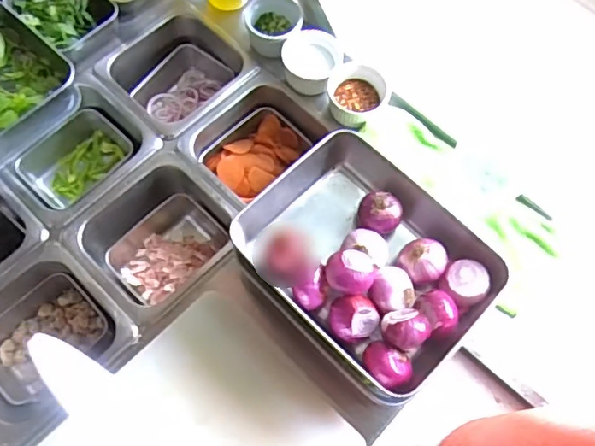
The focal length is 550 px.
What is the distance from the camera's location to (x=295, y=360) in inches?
24.27

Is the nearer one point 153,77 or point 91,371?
point 91,371

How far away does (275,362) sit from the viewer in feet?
2.002

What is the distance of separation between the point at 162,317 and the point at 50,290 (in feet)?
0.557

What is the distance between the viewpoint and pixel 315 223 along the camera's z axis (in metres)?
0.667

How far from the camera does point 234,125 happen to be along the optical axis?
0.773 meters

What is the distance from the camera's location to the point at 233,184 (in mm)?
739

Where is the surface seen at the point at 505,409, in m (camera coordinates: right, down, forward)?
(0.515, 0.462, 1.370)

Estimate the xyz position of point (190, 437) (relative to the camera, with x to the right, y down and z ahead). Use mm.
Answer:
(-108, 216, 557)

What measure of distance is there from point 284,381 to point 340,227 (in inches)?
7.52

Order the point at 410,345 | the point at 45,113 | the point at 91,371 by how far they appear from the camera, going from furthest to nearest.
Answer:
1. the point at 45,113
2. the point at 410,345
3. the point at 91,371

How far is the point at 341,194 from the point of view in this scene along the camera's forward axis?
65.9 centimetres

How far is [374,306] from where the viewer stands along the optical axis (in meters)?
0.565

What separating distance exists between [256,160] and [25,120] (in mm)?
292

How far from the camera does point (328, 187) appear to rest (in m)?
0.658

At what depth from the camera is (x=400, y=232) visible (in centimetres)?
65.1

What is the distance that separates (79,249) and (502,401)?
44.78 inches

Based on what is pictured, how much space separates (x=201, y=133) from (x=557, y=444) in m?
0.640

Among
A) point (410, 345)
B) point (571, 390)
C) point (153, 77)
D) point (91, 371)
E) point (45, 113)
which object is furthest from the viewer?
point (571, 390)

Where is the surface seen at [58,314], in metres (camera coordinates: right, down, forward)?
(-0.303, 0.117, 0.703)

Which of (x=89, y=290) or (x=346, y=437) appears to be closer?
(x=346, y=437)

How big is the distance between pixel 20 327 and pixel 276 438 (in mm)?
360

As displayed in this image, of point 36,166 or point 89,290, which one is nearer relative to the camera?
point 89,290
